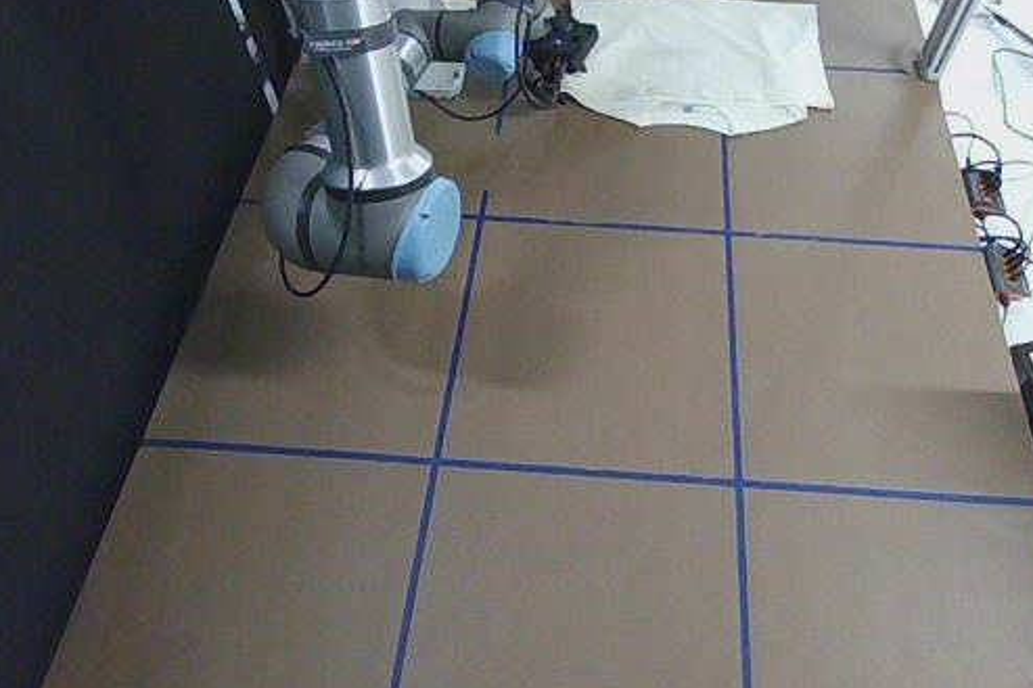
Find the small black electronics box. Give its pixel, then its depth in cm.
(981, 185), 138.0 cm
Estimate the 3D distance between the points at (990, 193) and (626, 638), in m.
0.993
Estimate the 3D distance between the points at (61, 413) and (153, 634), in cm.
28.6
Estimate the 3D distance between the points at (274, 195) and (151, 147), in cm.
36.2
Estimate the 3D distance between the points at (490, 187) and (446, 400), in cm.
38.2
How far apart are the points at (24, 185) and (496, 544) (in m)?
0.676
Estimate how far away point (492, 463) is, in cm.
102.1
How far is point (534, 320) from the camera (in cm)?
114.4
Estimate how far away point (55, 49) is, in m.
0.872
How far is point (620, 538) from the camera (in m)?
0.965
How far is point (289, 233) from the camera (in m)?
0.827
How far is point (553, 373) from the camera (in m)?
1.094
